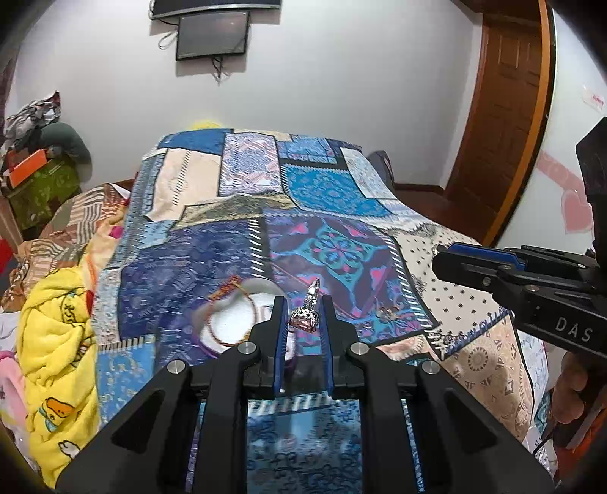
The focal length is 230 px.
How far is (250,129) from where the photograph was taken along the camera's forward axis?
1.290 meters

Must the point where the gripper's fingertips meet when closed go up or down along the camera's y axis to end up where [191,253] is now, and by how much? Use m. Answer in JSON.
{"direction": "up", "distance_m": 0.023}

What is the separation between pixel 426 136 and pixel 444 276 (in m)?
2.020

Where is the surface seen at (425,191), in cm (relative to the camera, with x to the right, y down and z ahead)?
(118.5, -52.2, 202.1)

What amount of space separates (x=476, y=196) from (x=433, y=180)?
0.504 metres

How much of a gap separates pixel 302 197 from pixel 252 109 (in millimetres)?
997

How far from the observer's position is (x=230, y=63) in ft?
3.202

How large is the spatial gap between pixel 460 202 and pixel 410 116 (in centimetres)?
91.1

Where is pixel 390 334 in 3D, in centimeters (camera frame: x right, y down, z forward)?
(10.1, 10.6, 24.6)

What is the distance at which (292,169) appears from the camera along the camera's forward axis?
65.2 centimetres

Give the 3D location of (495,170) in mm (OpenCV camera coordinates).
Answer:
(1525, -591, 1329)

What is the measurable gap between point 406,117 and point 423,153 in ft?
1.350

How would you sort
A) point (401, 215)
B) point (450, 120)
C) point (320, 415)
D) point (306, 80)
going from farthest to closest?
1. point (450, 120)
2. point (306, 80)
3. point (401, 215)
4. point (320, 415)

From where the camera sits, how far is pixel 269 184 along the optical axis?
0.597m

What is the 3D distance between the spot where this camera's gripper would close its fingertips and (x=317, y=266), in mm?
163

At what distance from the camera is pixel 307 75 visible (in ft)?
3.748

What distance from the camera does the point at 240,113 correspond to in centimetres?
120.8

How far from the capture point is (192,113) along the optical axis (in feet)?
3.633

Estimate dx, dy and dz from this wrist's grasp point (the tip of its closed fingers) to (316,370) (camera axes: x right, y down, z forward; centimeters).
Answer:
(1.2, 8.5, 6.9)

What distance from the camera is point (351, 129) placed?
1462mm

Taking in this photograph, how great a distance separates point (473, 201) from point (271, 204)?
6.419 feet

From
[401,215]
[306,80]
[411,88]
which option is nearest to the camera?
[401,215]

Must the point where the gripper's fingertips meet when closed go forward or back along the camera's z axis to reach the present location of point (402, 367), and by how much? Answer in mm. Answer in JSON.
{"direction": "back", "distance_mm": 62}

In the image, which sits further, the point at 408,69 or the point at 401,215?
the point at 408,69

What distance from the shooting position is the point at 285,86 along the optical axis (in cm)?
116.7

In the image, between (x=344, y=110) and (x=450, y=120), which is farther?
(x=450, y=120)

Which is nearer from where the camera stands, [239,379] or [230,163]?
[239,379]
